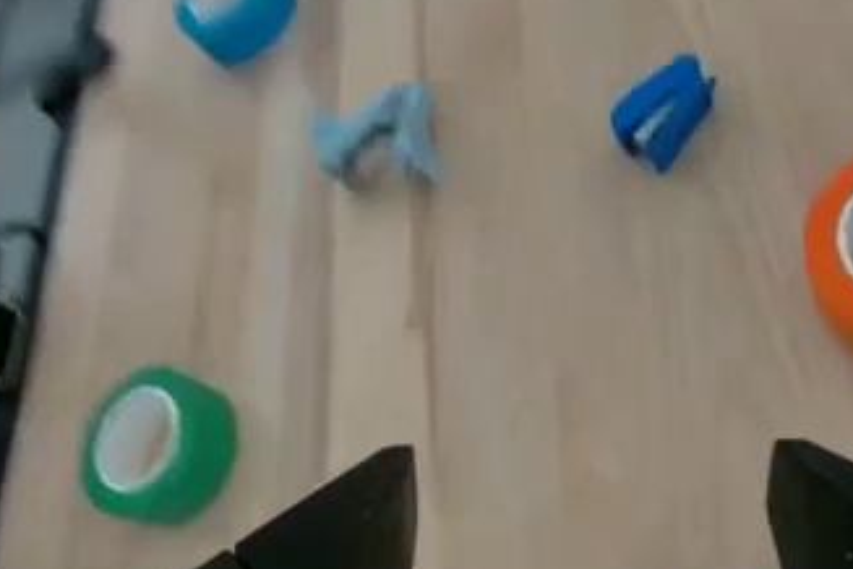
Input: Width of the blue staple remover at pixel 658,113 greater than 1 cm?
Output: Yes
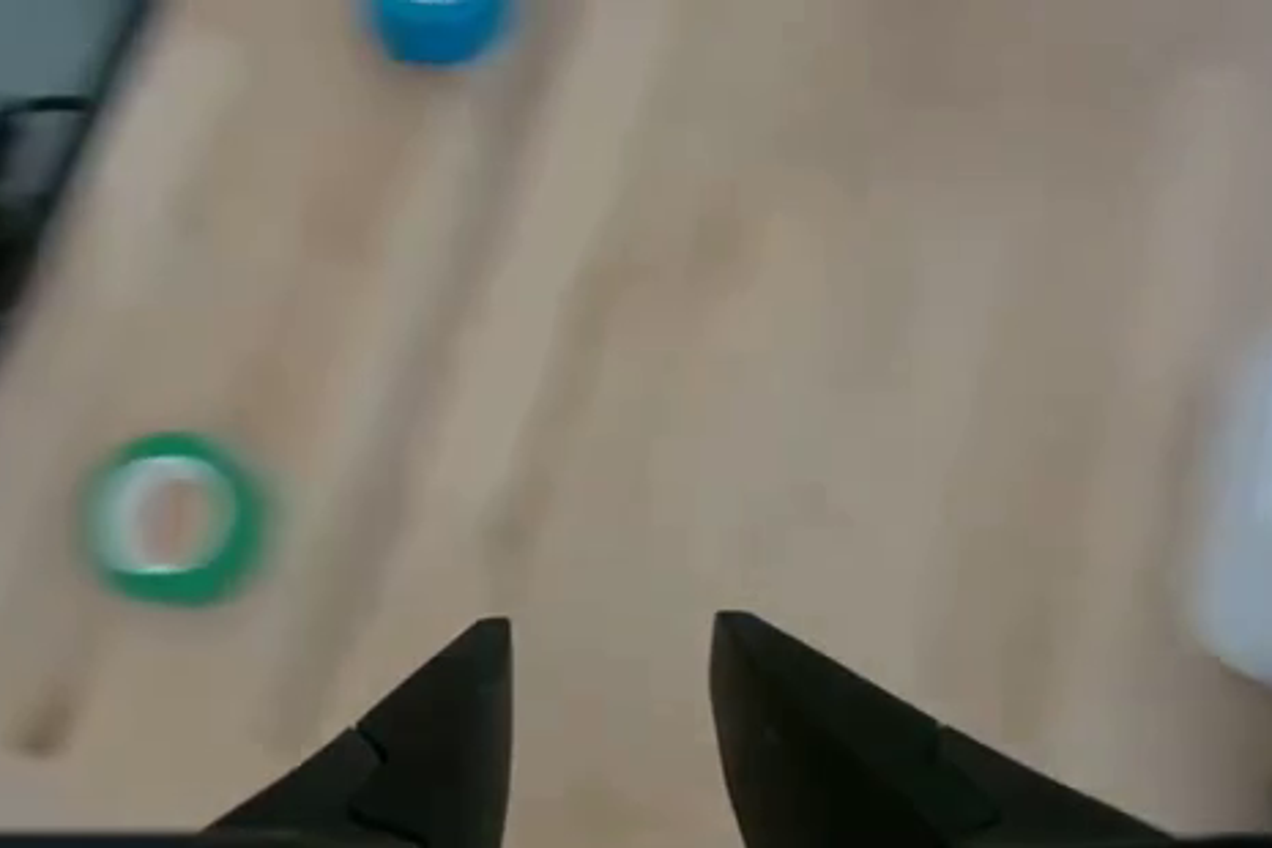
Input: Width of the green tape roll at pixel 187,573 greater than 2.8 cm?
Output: Yes
